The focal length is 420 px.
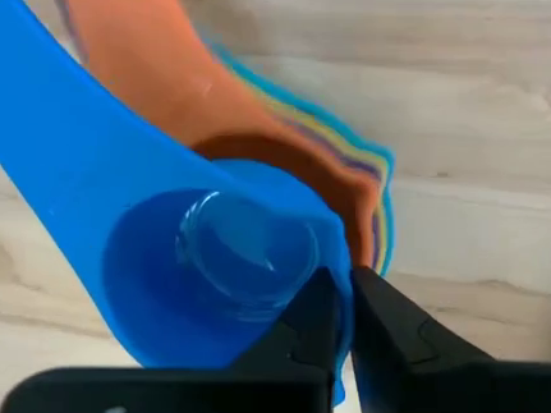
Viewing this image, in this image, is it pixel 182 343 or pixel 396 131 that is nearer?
pixel 182 343

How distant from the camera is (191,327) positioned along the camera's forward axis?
120 mm

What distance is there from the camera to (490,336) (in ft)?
0.605

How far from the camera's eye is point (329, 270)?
100 mm

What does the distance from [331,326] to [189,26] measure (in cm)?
13.5

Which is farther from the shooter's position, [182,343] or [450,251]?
[450,251]

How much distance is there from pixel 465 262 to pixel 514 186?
0.039 meters

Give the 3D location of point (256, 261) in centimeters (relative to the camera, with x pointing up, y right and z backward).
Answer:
(-1.7, -0.6, -12.5)

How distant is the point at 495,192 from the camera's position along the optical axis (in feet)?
0.553

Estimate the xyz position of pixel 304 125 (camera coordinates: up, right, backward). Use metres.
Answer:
(0.034, 0.013, -0.174)

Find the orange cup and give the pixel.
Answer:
(270, 155)

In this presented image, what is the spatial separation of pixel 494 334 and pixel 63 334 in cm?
22.4

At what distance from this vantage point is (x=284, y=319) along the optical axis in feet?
0.241

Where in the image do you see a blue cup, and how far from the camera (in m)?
[224,256], 0.127 m

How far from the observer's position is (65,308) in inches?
8.84

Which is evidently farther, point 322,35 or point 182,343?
point 322,35

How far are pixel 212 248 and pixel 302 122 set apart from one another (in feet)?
0.243

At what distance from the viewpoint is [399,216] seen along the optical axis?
0.179 metres

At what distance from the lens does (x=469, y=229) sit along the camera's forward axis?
0.175m
